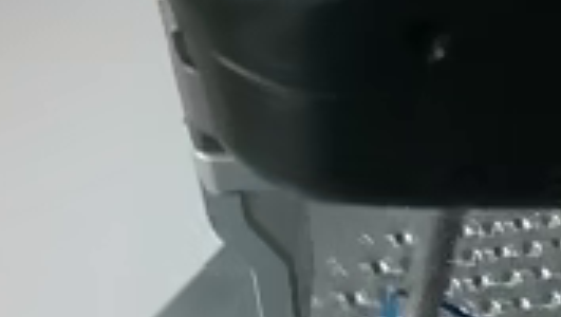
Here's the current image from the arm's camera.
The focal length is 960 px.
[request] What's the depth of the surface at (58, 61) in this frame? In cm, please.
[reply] The surface at (58, 61) sits about 53.7 centimeters away.
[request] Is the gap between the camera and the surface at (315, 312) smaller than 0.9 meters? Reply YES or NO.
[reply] YES
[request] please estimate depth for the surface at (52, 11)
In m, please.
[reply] 0.566 meters or so.
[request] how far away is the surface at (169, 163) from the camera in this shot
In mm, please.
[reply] The surface at (169, 163) sits about 487 millimeters away.
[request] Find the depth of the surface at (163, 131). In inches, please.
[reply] 19.8 inches from the camera.
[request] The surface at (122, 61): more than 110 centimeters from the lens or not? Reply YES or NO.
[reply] NO
